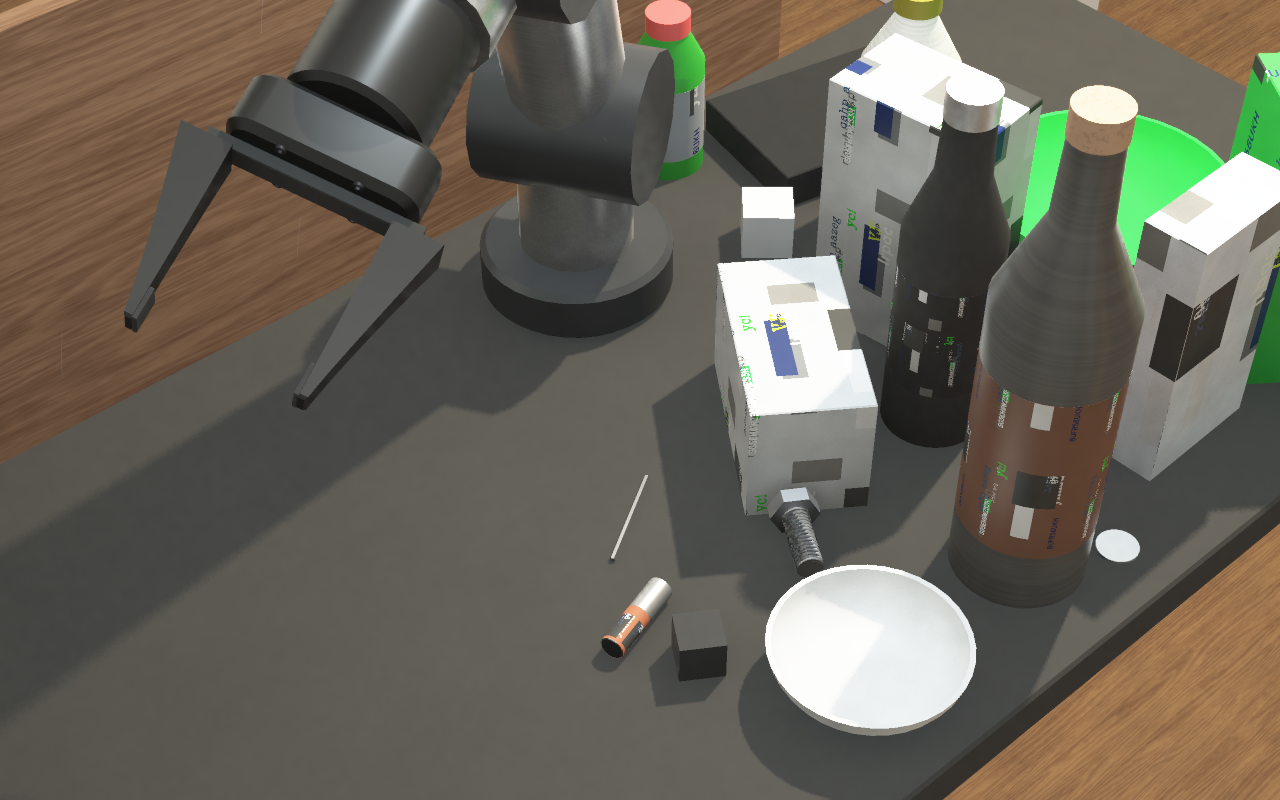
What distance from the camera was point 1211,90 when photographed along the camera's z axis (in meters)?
1.405

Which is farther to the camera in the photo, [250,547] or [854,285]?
[854,285]

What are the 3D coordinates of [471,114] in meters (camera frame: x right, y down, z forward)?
(-0.098, -0.166, 1.133)

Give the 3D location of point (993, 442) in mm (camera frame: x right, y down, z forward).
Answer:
(178, 21, 985)

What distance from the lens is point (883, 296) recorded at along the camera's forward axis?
1.181 metres

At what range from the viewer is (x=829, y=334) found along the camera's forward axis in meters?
1.095

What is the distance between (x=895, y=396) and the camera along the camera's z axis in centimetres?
113.1

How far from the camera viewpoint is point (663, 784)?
3.182ft

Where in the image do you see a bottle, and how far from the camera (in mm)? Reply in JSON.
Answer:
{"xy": [1052, 376], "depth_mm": 937}

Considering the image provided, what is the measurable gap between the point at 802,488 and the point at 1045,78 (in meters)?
0.483

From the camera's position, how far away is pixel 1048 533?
101.1cm

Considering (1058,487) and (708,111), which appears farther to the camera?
(708,111)

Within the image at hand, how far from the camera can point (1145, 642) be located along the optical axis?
2038 mm

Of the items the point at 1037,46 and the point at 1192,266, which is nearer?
the point at 1192,266

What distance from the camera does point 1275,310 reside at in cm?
113.9

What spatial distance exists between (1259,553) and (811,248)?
1.056m

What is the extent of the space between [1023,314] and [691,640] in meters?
0.239

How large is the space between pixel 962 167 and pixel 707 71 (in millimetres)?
772
